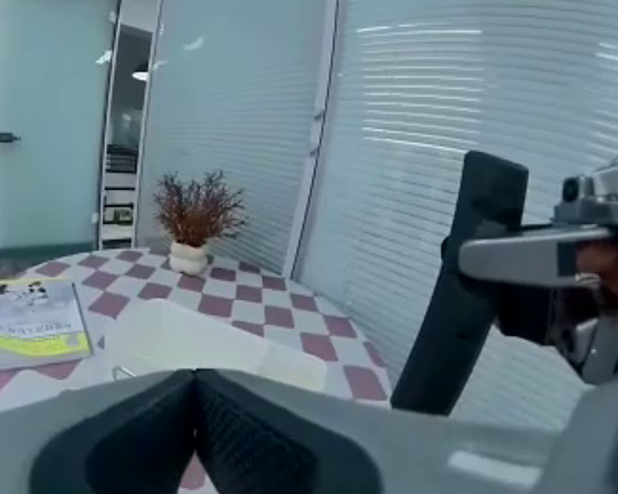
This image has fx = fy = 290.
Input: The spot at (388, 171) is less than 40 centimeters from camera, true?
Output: nope
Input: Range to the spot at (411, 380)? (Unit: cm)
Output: 22.2 centimeters
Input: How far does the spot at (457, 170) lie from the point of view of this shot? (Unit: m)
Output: 0.624 meters
